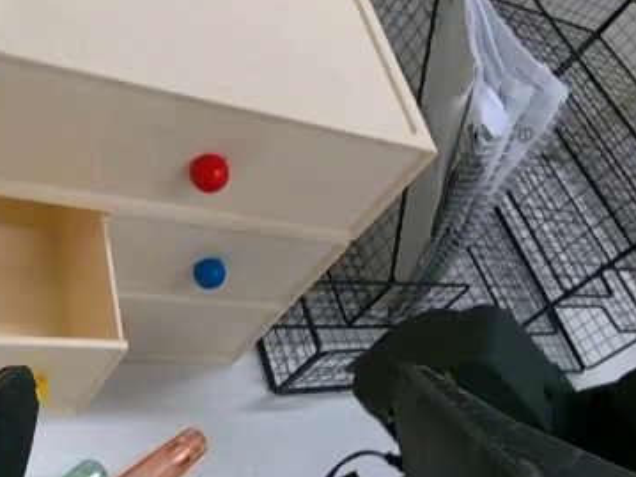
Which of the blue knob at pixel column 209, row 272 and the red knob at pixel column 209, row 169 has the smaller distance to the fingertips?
red knob
